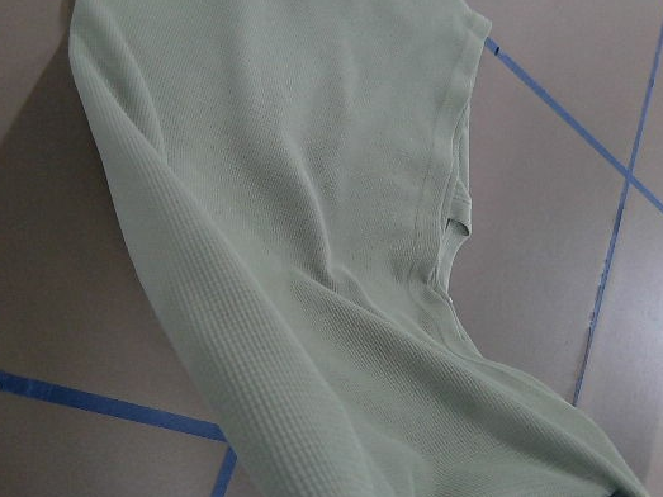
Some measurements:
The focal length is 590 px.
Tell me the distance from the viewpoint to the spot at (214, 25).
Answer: approx. 38.9cm
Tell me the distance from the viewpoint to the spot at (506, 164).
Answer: approx. 57.0cm
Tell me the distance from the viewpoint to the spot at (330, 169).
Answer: approx. 44.5cm
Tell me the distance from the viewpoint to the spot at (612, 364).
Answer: approx. 69.4cm
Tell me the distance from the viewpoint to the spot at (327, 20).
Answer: approx. 44.4cm
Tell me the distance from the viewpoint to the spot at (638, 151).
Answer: approx. 71.8cm
